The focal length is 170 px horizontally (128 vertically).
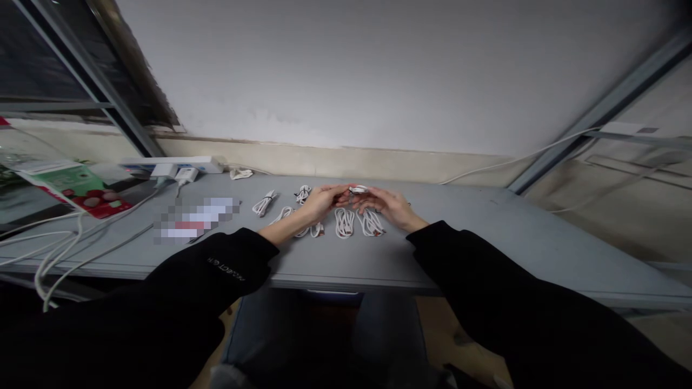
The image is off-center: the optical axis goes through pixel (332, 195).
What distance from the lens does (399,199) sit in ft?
0.919

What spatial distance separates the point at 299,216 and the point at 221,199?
0.753ft

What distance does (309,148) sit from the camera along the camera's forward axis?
19.76 inches

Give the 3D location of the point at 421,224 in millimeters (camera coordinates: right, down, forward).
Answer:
(139, 61, 266)

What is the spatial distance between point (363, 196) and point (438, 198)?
27.7 centimetres

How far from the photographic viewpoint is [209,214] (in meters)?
0.355

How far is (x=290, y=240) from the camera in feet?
1.003

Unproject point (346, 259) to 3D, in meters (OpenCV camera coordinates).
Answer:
(0.022, 0.136, 0.273)

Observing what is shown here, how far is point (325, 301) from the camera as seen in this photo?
46.0 centimetres

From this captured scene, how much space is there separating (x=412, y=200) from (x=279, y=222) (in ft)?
1.140

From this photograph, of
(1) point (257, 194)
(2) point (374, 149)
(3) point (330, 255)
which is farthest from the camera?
(2) point (374, 149)

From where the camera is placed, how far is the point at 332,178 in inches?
21.92

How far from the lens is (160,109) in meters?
0.442

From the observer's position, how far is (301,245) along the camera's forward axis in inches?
11.74

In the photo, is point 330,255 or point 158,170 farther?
point 158,170

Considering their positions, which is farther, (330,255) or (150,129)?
(150,129)

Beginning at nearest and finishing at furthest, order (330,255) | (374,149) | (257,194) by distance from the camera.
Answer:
(330,255) → (257,194) → (374,149)

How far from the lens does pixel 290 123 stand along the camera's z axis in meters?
0.458

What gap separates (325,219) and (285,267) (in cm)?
14.4

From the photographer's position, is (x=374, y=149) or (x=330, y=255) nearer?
(x=330, y=255)

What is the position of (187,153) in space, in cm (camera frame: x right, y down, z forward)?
(-45.0, -17.0, 53.0)

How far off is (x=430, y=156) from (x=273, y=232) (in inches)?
20.13

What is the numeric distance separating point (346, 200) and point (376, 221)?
0.340ft
